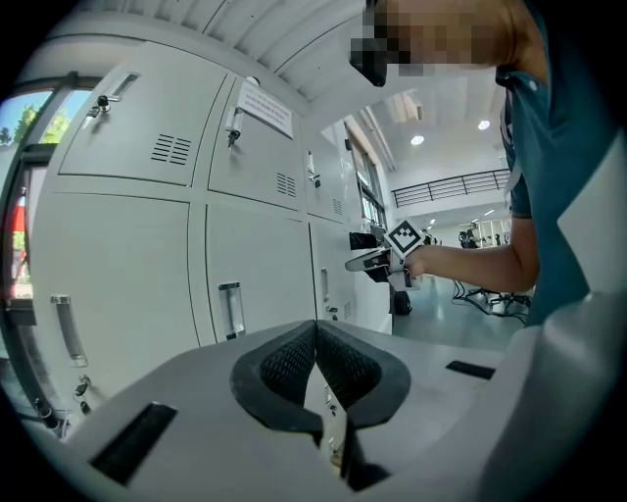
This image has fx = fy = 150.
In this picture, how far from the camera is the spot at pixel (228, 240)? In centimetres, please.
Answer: 27.0 cm
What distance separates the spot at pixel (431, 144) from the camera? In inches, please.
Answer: 167.7 in
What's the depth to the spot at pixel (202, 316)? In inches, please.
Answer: 8.3 in
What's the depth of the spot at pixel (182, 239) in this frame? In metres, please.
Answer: 0.204 m
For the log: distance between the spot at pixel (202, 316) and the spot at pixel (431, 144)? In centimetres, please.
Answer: 763.1 cm
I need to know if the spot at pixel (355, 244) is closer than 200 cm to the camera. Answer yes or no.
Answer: yes
